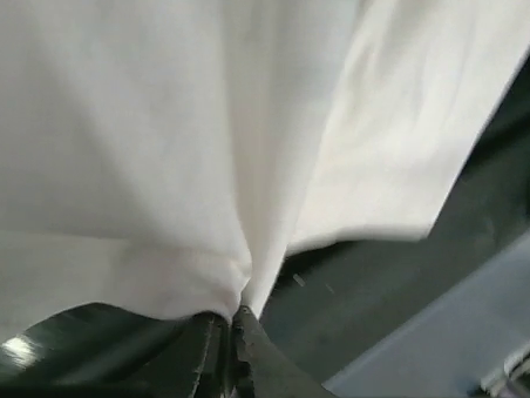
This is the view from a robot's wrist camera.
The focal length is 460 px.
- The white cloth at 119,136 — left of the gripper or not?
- yep
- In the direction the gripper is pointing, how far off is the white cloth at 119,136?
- About 0.015 meters along the axis.
